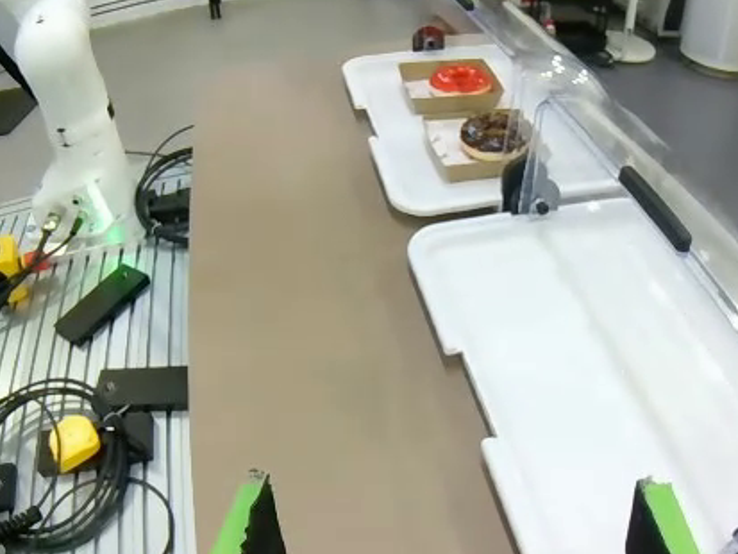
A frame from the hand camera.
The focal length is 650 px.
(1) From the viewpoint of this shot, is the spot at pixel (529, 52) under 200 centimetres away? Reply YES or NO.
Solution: YES
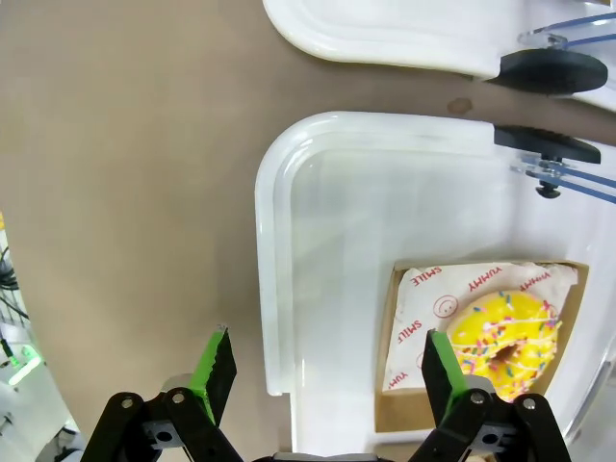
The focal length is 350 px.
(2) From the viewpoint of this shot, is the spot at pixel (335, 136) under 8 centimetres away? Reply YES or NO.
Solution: NO
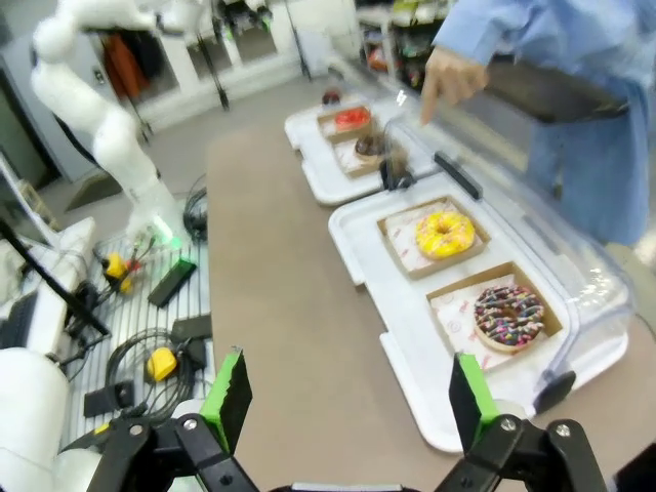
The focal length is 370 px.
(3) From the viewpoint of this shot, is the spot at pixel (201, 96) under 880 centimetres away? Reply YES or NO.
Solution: YES
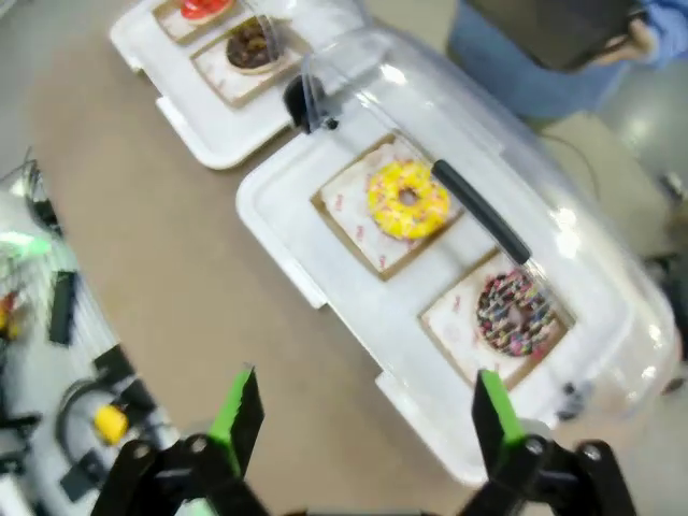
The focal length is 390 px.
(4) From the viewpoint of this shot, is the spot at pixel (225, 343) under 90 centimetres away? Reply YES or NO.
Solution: YES
